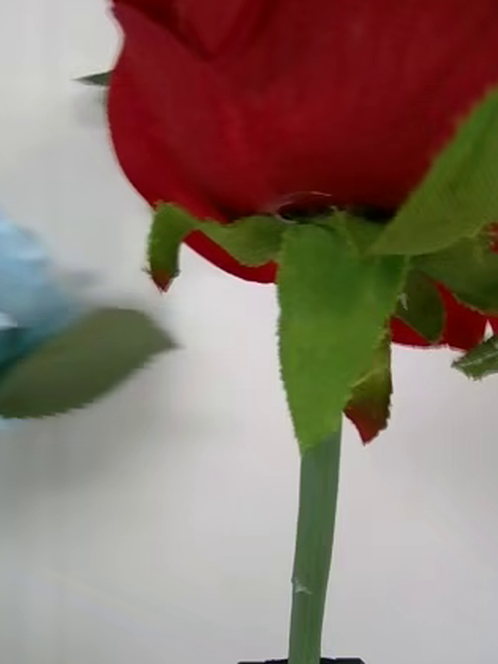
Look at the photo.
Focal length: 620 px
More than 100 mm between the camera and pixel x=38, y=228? Yes.
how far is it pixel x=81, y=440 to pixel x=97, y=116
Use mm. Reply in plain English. Best guess: 143 mm.
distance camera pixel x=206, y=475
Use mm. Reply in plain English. It's about 260 mm away.
